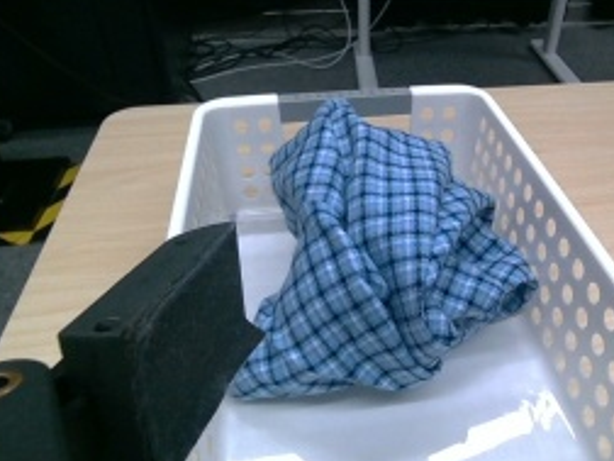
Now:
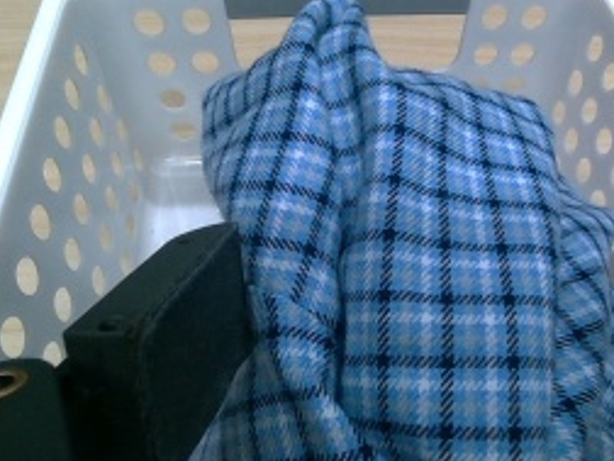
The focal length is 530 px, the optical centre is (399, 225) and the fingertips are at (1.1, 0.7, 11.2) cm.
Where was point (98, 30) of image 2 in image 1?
[215, 133]
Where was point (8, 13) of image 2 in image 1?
[136, 147]
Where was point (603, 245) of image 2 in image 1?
[470, 205]
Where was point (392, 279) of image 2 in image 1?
[366, 210]
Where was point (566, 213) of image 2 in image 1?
[452, 188]
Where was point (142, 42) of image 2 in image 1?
[236, 139]
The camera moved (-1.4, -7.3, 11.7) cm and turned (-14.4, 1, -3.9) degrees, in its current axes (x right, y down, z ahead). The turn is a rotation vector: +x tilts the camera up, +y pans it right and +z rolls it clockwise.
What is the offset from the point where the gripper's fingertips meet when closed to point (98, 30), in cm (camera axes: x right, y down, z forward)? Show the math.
Match in image 1: (215, 133)
Lens distortion: small
With the camera's turn undone = (215, 133) rotated by (14.4, -1, 3.9) degrees = (201, -29)
Shift in x = 201 − 98 = 103 px
Pixels from centre = 201 − 399 = -198 px
Depth = (focal length × move right − pixels from centre × move ahead) / shift = (530 × (-1.4) − (-198) × 11.7) / 103 = (-742 − (-2316.6)) / 103 = 1574.6 / 103 = 15.3 cm
Right of the camera = (x − centre x) × depth / focal length = (98 − 399) × 15.3 / 530 = -8.7 cm
Down from the camera = (y − centre y) × depth / focal length = (30 − 225) × 15.3 / 530 = -5.6 cm
From the fingertips = (right, down, depth) − fingertips = (-8.7, -5.6, 15.3) − (1.1, 0.7, 11.2) = (-9.8, -6.3, 4.1) cm
Between the fingers? no
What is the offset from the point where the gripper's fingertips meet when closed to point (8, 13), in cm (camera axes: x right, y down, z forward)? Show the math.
Match in image 1: (136, 147)
Lens distortion: small
With the camera's turn undone = (136, 147) rotated by (14.4, -1, 3.9) degrees = (114, -19)
Shift in x = 114 − 8 = 106 px
Pixels from centre = 114 − 399 = -285 px
Depth = (focal length × move right − pixels from centre × move ahead) / shift = (530 × (-1.4) − (-285) × 11.7) / 106 = (-742 − (-3334.5)) / 106 = 2592.5 / 106 = 24.5 cm
Right of the camera ≈ -18.3 cm
Down from the camera ≈ -9.9 cm
From the fingertips = (right, down, depth) − fingertips = (-18.3, -9.9, 24.5) − (1.1, 0.7, 11.2) = (-19.4, -10.6, 13.3) cm
Between the fingers? no
